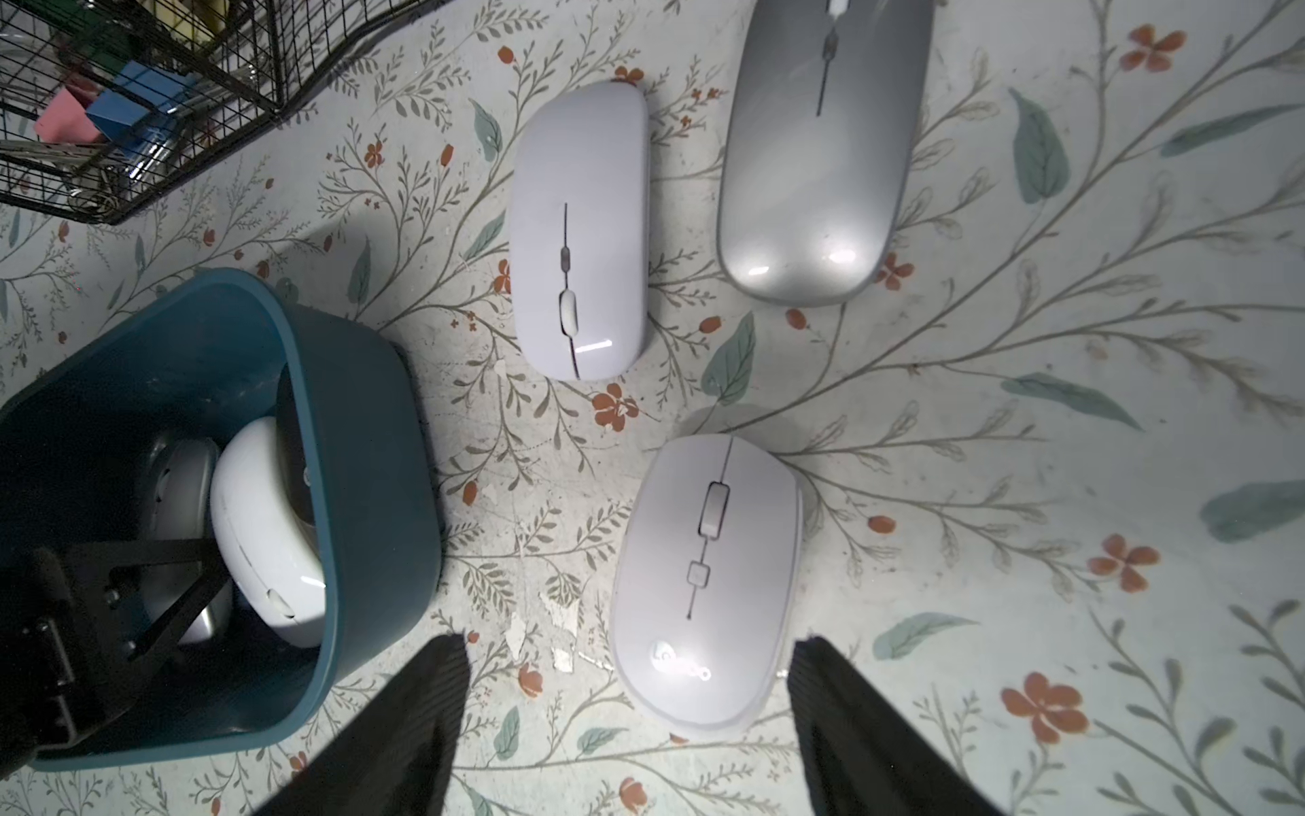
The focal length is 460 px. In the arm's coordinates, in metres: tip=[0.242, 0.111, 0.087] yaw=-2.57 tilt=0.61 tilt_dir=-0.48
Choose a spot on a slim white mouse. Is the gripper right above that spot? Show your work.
Slim white mouse: pixel (714, 534)
Spot straight below the gripper: (694, 578)
Gap right in the image ≈ 0.005 m
Gap up in the image ≈ 0.013 m
Image right, in the arm's axes = (cos(yaw), sin(yaw)) = (cos(-2.57), sin(-2.57)) = (-0.841, -0.541)
Image up, in the arm's axes = (-sin(yaw), cos(yaw)) = (0.541, -0.841)
Move = gap right · image right + gap up · image up = 0.005 · (-0.841, -0.541) + 0.013 · (0.541, -0.841) = (0.003, -0.014) m
Goal = tip + move = (0.242, 0.111) + (0.003, -0.014) = (0.245, 0.097) m
Distance to move = √(0.003² + (-0.014)²) = 0.014 m
Lined up (within 0.02 m)? 0.014 < 0.02, so yes
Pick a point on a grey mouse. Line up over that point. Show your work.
Grey mouse: pixel (836, 58)
Spot straight below the gripper: (694, 578)
Gap right in the image ≈ 0.045 m
Gap up in the image ≈ 0.153 m
Image right, in the arm's axes = (cos(yaw), sin(yaw)) = (cos(-2.57), sin(-2.57)) = (-0.841, -0.541)
Image up, in the arm's axes = (-sin(yaw), cos(yaw)) = (0.541, -0.841)
Move = gap right · image right + gap up · image up = 0.045 · (-0.841, -0.541) + 0.153 · (0.541, -0.841) = (0.045, -0.153) m
Goal = tip + move = (0.242, 0.111) + (0.045, -0.153) = (0.287, -0.042) m
Distance to move = √(0.045² + (-0.153)²) = 0.159 m
Already lined up (within 0.02 m)? 0.159 ≥ 0.02, so no
